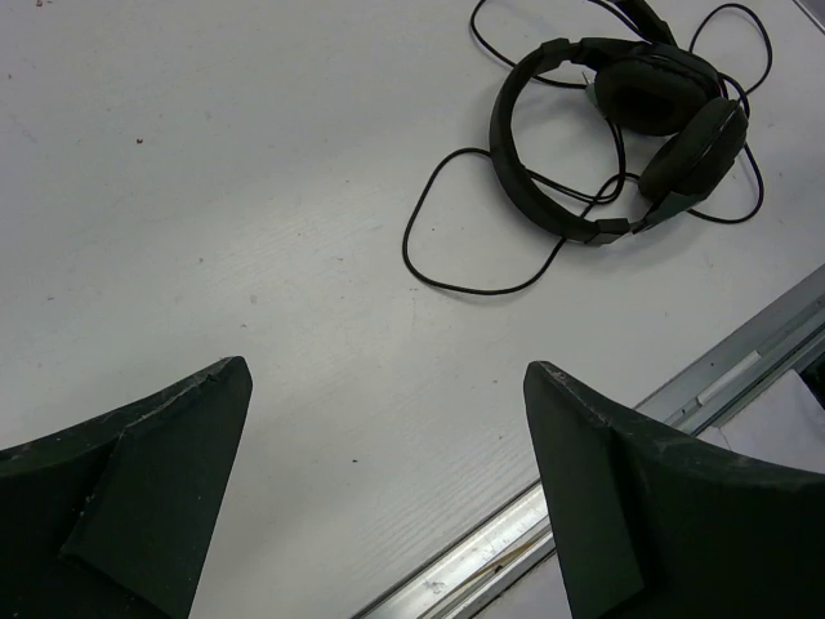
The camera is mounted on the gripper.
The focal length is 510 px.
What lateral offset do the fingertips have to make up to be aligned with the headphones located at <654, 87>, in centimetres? Just about 19.3 cm to the right.
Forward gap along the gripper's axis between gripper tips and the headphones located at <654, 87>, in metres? Looks like 0.293 m.
